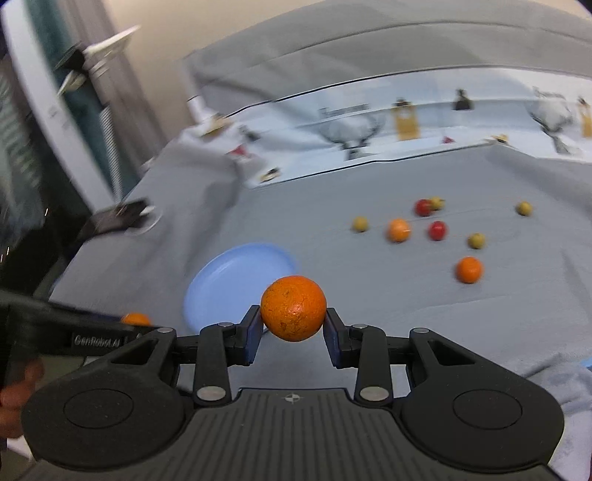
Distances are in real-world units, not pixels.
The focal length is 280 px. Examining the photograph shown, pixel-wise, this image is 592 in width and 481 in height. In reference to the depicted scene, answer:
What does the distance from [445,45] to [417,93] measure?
16.3 centimetres

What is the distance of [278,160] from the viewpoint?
771mm

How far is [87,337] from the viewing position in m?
0.12

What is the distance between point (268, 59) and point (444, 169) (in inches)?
21.06

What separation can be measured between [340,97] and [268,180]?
296 millimetres

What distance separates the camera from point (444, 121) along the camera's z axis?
59.7cm

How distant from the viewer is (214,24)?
0.71 meters

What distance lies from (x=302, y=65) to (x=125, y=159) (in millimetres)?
733

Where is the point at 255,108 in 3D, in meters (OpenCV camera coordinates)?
(-0.109, -0.392, 0.707)

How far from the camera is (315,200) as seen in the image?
59.7 centimetres

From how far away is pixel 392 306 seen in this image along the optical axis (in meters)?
0.36

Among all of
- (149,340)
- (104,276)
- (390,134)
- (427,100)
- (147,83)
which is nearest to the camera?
(149,340)

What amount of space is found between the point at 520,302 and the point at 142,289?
57.1 centimetres

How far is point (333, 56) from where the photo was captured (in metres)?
0.59

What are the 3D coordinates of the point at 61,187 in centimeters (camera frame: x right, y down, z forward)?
(-161.1, -42.5, 138.1)

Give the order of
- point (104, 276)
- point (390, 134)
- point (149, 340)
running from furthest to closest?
point (390, 134)
point (104, 276)
point (149, 340)

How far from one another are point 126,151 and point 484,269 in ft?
3.80

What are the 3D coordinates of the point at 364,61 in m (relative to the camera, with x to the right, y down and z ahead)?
(0.177, -0.473, 0.573)

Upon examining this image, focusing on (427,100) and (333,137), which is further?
(333,137)

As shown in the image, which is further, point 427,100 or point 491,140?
point 427,100

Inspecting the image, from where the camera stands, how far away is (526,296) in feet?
0.93

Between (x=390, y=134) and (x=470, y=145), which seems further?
(x=390, y=134)

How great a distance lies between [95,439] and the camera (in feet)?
0.11
